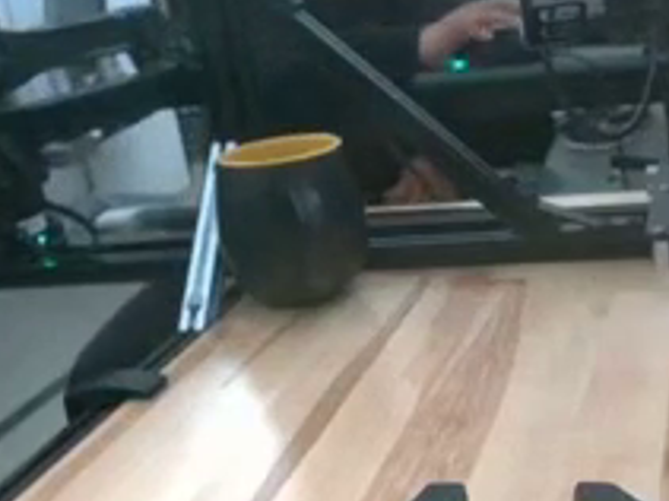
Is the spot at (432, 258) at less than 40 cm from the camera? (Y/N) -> N
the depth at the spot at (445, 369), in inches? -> Estimated at 23.2 in.
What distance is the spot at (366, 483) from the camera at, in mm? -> I'd say 476 mm.
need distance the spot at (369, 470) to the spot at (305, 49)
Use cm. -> Roughly 40.0 cm in a straight line.
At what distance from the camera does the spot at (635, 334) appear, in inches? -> The camera is 23.1 in from the spot at (635, 334).
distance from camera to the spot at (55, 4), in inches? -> It's 151.1 in away.
